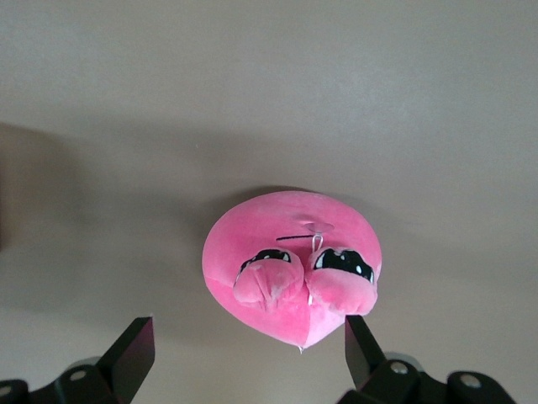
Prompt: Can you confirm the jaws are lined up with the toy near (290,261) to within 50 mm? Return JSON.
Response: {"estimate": true}

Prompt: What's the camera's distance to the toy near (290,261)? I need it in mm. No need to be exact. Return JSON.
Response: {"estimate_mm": 241}

